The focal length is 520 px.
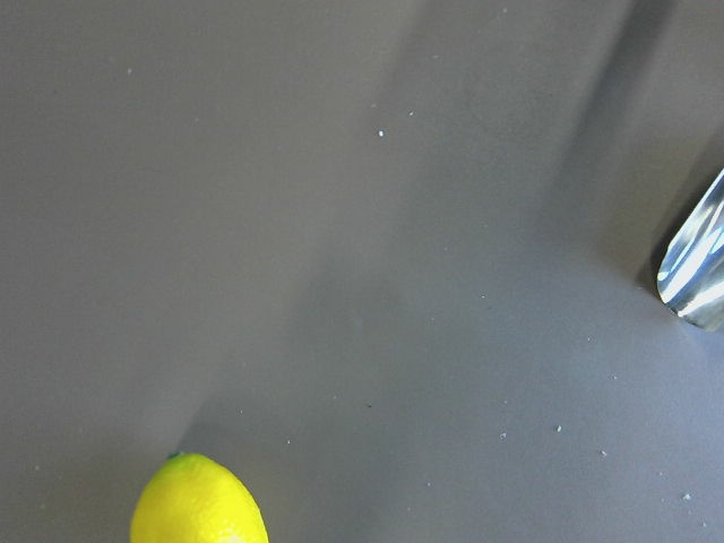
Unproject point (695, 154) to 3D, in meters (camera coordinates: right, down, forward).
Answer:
(0.210, -0.073, 0.331)

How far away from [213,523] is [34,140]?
0.256m

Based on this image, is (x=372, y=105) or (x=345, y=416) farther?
(x=372, y=105)

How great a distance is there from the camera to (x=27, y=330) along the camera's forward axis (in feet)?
1.022

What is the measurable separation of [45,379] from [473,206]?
277mm

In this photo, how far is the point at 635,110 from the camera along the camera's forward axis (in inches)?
13.18

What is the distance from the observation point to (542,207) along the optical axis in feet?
1.066

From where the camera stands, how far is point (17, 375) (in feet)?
1.011

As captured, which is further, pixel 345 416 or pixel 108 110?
pixel 108 110

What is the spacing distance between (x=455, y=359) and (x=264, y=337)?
4.51 inches

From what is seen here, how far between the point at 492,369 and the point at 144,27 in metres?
0.310

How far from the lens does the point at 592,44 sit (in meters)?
0.341

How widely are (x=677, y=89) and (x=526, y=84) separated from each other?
0.098m

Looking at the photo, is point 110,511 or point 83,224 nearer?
point 110,511

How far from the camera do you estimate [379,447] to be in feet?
0.997

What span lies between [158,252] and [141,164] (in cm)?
5.8

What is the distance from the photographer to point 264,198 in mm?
325

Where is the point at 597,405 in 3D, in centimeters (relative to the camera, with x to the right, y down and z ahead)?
(13.8, 8.0, 30.8)

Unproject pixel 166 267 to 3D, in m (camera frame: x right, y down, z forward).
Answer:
(-0.119, -0.001, 0.318)

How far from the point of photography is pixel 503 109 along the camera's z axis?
33.4cm

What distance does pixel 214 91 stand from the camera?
0.335 m
